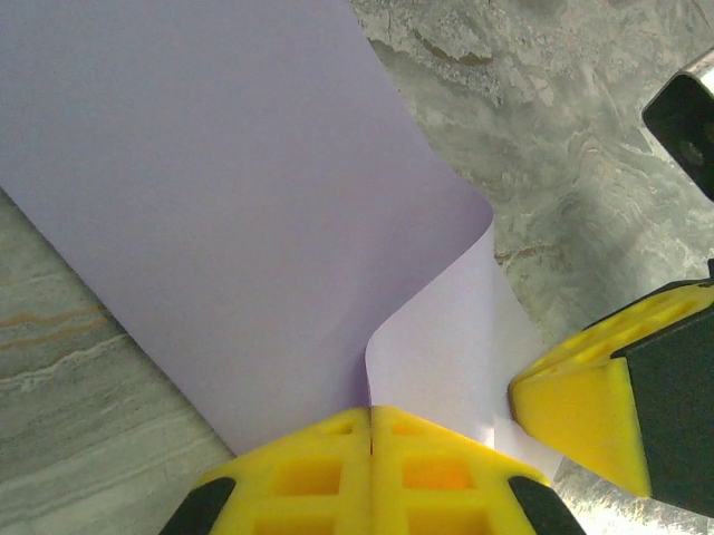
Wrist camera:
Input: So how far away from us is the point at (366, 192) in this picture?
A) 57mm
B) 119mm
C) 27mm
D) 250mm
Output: B)
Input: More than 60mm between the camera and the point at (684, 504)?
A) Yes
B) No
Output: A)
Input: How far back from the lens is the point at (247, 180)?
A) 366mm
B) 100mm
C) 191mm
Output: B)
